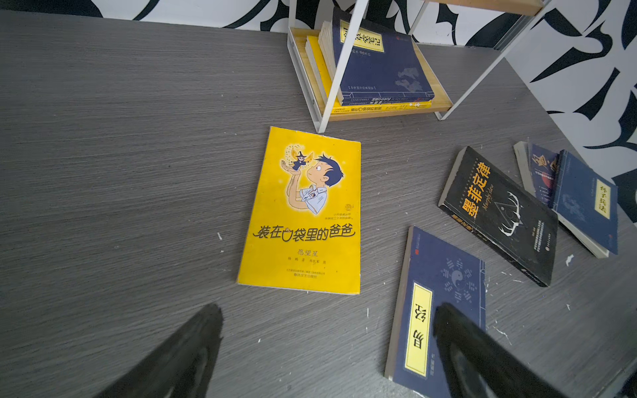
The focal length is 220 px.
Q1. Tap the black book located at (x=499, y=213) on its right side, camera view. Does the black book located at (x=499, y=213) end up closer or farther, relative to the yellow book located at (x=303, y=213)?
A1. closer

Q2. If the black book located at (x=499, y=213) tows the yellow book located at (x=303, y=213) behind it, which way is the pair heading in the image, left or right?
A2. right

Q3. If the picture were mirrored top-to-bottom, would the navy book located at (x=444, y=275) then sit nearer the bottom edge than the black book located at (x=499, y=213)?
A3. no

